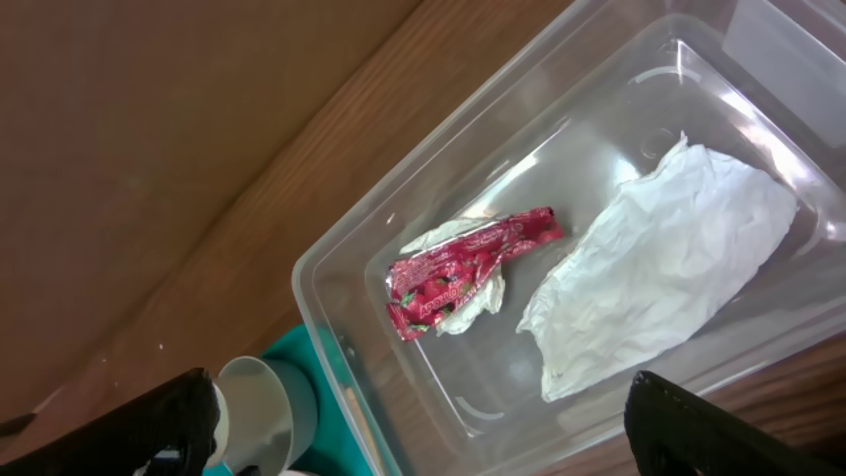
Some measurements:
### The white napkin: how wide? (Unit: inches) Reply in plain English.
Something like 3.6 inches.

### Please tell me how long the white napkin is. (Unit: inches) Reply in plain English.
Best guess, 7.1 inches.

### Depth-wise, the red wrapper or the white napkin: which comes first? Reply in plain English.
The white napkin is in front.

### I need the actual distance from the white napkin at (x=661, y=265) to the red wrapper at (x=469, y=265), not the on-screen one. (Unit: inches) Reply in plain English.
Around 4.8 inches, point to point.

